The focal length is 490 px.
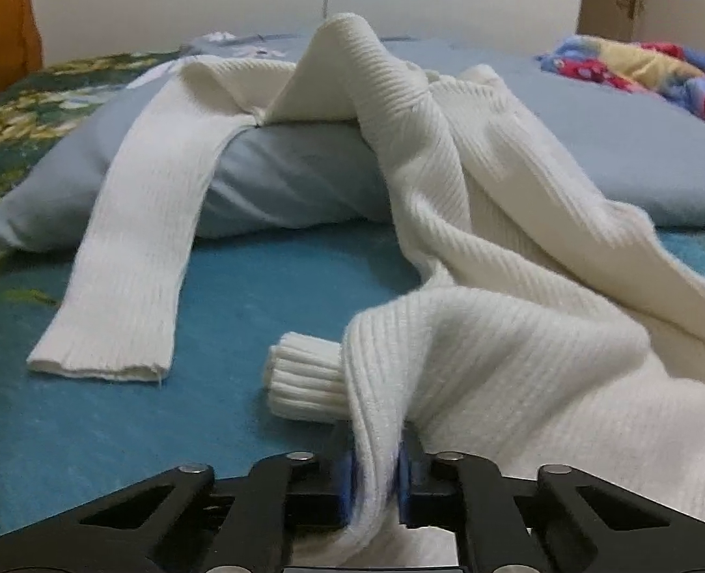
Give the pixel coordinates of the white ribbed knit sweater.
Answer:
(510, 294)

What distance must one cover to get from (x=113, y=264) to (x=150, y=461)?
0.118 meters

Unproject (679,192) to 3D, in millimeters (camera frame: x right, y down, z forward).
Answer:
(296, -92, 367)

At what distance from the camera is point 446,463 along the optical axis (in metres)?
0.101

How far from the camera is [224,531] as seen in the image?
6.8cm

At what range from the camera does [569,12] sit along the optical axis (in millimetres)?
1616

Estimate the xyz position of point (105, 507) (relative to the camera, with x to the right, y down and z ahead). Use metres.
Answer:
(-0.045, 0.038, 0.072)

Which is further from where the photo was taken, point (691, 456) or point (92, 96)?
point (92, 96)

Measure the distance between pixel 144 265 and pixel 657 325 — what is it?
254 millimetres

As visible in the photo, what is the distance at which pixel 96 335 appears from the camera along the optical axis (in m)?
0.205

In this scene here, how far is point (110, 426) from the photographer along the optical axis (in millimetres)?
172

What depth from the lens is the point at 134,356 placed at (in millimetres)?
200

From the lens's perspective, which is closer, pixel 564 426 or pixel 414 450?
pixel 414 450

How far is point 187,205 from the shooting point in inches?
10.48

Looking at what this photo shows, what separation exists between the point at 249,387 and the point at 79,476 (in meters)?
0.080

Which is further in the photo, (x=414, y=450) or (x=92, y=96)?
(x=92, y=96)

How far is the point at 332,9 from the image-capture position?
1476 millimetres

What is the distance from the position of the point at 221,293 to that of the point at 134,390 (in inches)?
3.09
